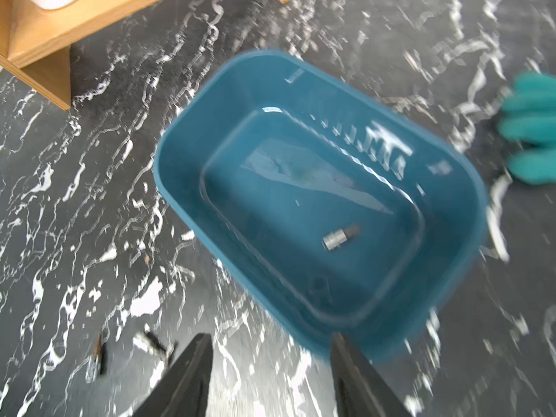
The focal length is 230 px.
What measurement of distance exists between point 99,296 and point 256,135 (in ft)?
0.801

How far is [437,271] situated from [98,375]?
0.321m

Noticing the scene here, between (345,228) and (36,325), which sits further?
(36,325)

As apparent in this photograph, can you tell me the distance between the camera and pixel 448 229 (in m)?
0.181

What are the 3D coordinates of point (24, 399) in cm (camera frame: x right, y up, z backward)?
(-26.8, -18.7, -23.5)

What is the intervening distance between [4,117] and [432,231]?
0.628 meters

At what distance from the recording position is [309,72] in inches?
8.23

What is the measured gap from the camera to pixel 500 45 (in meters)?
0.256

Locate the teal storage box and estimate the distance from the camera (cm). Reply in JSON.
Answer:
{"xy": [453, 202], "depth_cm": 17.6}

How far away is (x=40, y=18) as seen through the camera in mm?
298

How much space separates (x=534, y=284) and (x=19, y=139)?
648 millimetres

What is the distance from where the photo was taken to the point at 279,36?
31.6cm

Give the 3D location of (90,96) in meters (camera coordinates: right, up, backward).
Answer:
(-0.287, 0.160, -0.350)

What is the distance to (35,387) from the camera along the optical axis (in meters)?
0.237

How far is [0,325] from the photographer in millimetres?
265

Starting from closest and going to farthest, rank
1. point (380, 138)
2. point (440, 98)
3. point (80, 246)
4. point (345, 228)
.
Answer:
point (380, 138)
point (345, 228)
point (440, 98)
point (80, 246)

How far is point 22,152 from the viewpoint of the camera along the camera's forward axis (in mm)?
342

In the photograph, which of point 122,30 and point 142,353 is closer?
point 142,353
